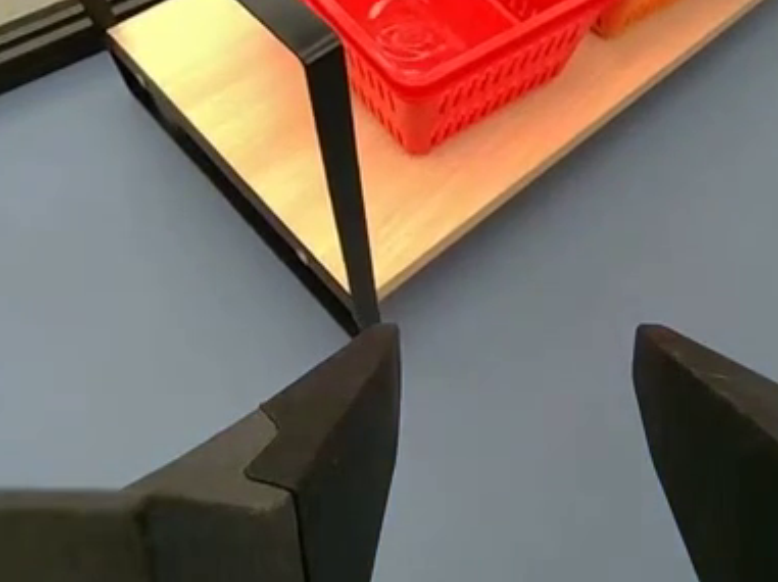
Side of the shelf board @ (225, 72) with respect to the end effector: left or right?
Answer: Left, judging by the image.
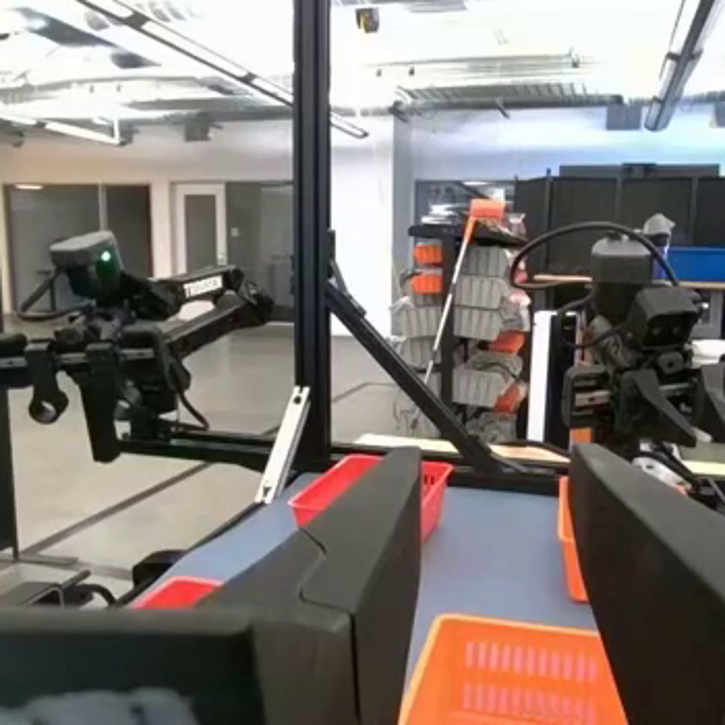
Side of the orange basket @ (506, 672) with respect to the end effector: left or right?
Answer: Right, judging by the image.
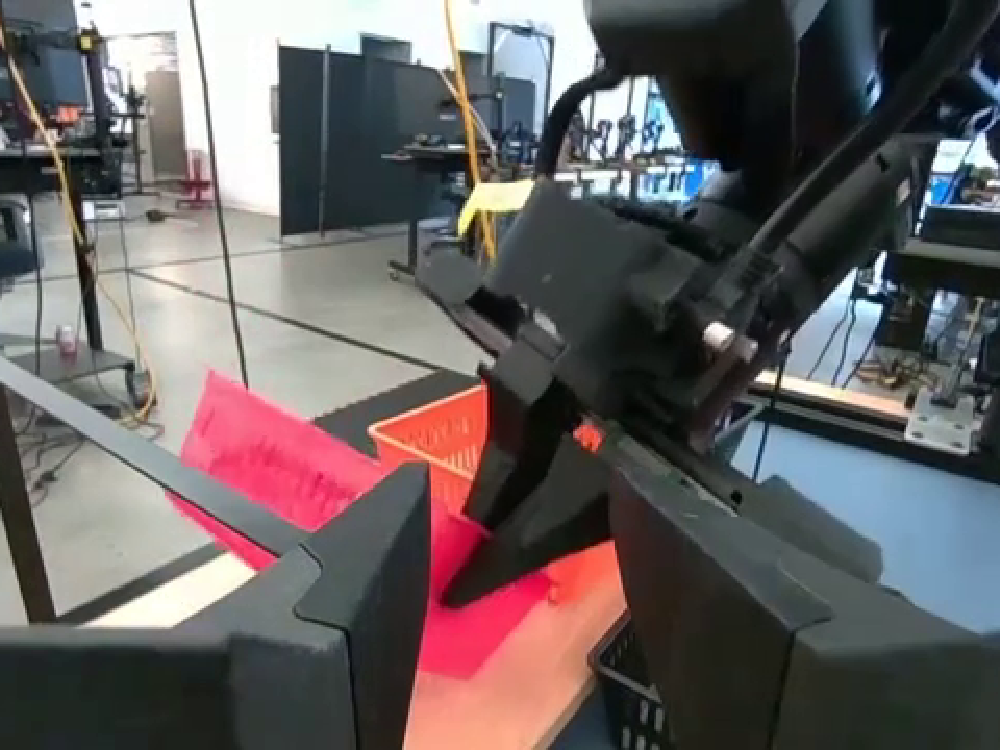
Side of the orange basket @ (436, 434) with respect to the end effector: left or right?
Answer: Left, judging by the image.
